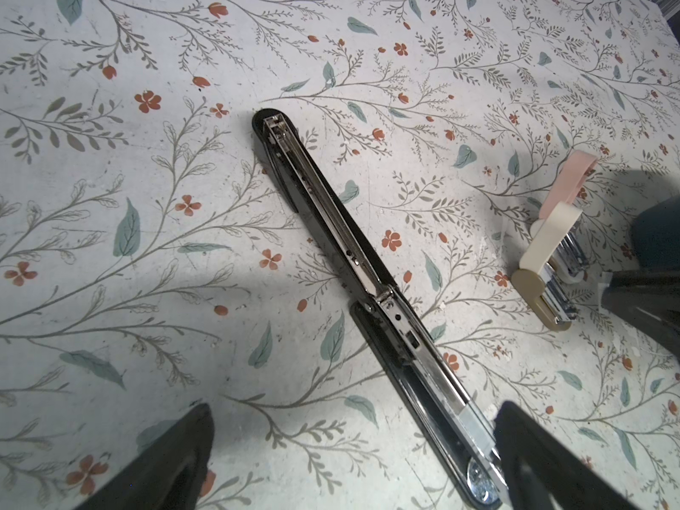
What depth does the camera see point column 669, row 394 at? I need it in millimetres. Somewhere near 252 millimetres.
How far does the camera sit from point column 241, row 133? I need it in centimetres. Somewhere near 21.9 centimetres.
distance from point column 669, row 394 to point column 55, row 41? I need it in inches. Looks like 22.2 inches.
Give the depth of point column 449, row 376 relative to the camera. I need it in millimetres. Roughly 174 millimetres from the viewpoint.
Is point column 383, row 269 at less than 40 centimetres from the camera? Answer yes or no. yes
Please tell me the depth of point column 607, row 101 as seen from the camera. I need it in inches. I'd say 14.7 inches.
